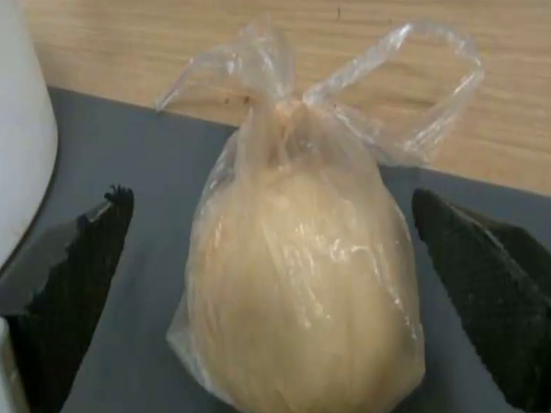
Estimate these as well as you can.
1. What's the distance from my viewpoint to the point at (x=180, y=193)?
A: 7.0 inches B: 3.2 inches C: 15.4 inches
A
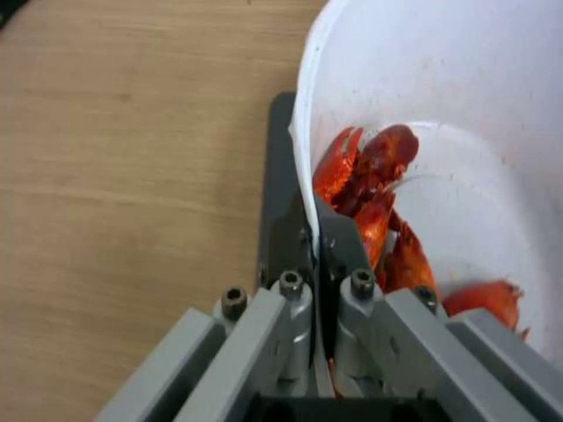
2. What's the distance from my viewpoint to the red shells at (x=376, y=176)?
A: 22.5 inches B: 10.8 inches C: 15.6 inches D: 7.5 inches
D
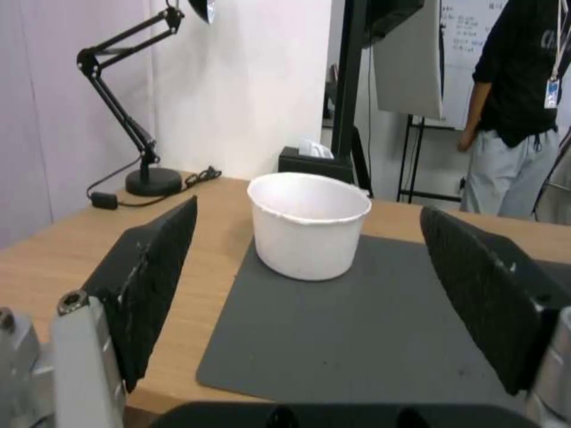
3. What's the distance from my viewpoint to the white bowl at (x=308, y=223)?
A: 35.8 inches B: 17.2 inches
B
